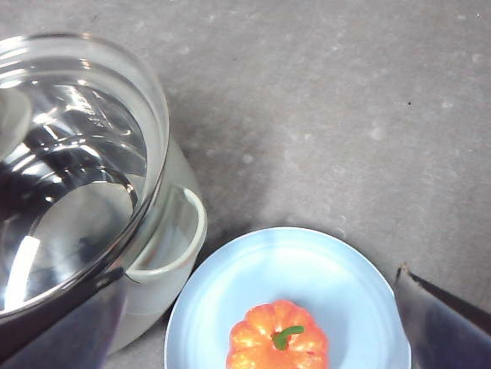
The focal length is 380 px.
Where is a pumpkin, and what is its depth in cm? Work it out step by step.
Pixel: (277, 352)
Opposite edges: (230, 336), (328, 361)
Size in the image = √((328 - 230)² + (361 - 336)²) = 101 px
True size ≈ 7.5 cm
Distance from the camera = focal length × true size / size in the image = 380 × 7.5 / 101 = 28.2 cm
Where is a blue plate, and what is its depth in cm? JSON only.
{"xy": [358, 299], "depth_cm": 34.4}
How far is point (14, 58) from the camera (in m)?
0.317
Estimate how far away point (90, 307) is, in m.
0.103
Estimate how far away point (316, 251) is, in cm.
36.0
